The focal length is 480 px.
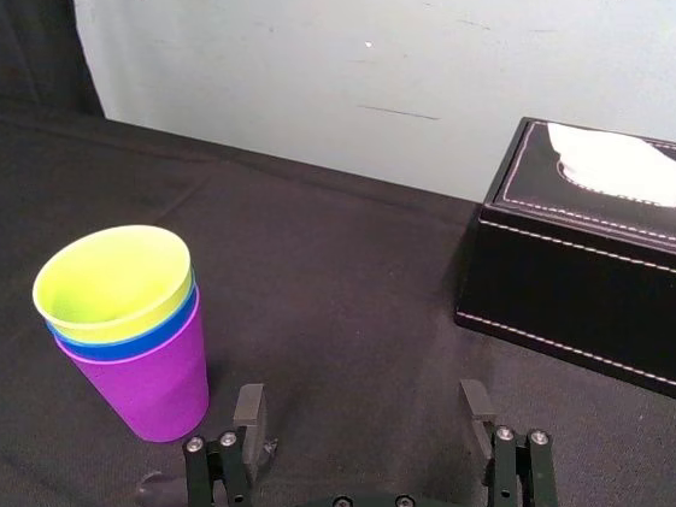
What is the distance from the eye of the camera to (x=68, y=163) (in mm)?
482

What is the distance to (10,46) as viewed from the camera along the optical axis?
0.752 meters

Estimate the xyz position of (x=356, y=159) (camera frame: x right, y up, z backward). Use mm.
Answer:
(29, 152, -767)

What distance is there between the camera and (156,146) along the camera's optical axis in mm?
508

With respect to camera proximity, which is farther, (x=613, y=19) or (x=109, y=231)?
(x=613, y=19)

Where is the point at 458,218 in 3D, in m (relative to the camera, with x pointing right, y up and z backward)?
(0.103, 0.030, -0.407)

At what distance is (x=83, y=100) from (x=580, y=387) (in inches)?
32.54

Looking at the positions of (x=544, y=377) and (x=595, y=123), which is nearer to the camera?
(x=544, y=377)

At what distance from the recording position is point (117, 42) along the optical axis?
33.05 inches

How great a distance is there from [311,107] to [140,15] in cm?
33.9

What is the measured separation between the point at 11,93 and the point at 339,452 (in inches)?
33.75

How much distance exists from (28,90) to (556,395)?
910 millimetres

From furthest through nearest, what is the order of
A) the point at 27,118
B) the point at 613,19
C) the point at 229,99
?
the point at 229,99 → the point at 27,118 → the point at 613,19

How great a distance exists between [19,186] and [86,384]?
0.890ft

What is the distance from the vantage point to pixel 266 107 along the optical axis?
0.783 meters

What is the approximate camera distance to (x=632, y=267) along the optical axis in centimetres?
23.7

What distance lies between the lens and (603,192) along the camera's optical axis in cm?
26.3

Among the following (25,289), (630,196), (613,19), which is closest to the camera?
(630,196)

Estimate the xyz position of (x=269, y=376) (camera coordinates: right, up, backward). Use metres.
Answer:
(-0.041, -0.073, -0.283)

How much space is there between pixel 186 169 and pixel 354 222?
0.619 ft

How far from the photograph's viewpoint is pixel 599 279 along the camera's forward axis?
0.249 meters

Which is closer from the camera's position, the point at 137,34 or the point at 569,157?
the point at 569,157

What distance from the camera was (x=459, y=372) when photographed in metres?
0.286
